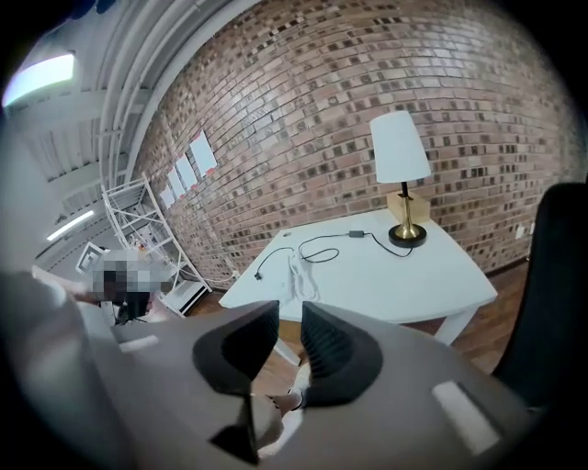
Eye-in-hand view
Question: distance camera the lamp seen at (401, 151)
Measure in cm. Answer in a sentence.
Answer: Looking through the camera, the lamp seen at (401, 151) is about 26 cm away.

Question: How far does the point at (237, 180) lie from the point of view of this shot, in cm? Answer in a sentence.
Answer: Along the camera's viewing axis, the point at (237, 180) is 88 cm out.

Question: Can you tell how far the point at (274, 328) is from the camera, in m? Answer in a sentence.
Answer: Looking through the camera, the point at (274, 328) is about 0.10 m away.

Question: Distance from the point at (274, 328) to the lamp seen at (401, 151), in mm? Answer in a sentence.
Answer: Measured point to point, the lamp seen at (401, 151) and the point at (274, 328) are 427 mm apart.

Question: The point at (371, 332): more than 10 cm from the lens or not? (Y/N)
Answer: N

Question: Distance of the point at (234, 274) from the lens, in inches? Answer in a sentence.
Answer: The distance from the camera to the point at (234, 274) is 56 in.

